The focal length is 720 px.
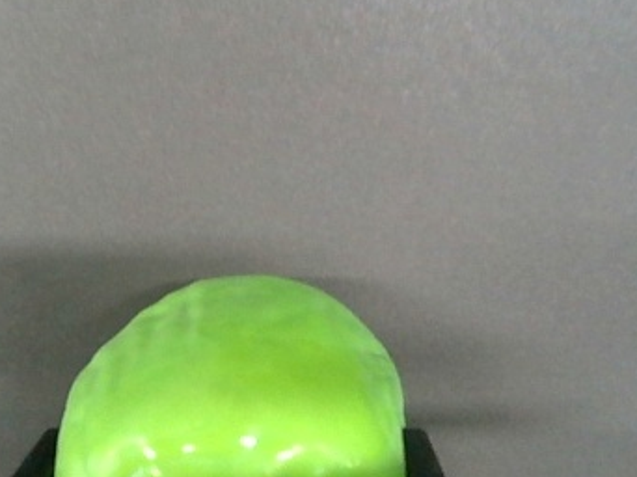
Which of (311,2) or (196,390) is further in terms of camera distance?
(311,2)

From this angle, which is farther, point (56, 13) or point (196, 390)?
point (56, 13)

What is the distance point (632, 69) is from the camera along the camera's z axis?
179 millimetres

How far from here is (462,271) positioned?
18.2 cm

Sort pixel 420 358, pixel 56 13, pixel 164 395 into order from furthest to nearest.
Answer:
pixel 420 358, pixel 56 13, pixel 164 395

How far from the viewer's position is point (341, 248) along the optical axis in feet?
0.59

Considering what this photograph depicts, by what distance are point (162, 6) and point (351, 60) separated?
0.152 feet

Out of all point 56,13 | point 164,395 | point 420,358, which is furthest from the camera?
point 420,358

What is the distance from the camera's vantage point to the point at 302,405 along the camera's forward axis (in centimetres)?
12.1

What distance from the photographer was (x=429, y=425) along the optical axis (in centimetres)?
18.8

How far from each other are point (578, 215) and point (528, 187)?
0.048 feet

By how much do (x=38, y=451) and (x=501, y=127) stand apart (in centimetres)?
12.8

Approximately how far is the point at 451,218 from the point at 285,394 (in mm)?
77

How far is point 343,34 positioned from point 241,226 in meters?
0.05

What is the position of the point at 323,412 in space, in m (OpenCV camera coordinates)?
(0.001, 0.029, 0.121)

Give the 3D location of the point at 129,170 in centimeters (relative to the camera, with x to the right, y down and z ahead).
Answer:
(-4.6, -1.6, 17.1)

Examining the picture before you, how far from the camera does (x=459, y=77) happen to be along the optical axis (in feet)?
0.57

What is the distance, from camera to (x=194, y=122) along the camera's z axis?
17.1 cm

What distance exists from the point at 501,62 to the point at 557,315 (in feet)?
0.21

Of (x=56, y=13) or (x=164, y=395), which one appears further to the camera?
(x=56, y=13)

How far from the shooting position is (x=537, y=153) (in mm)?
180

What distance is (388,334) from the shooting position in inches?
7.21

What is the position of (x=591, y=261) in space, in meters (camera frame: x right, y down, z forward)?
(0.068, 0.006, 0.185)
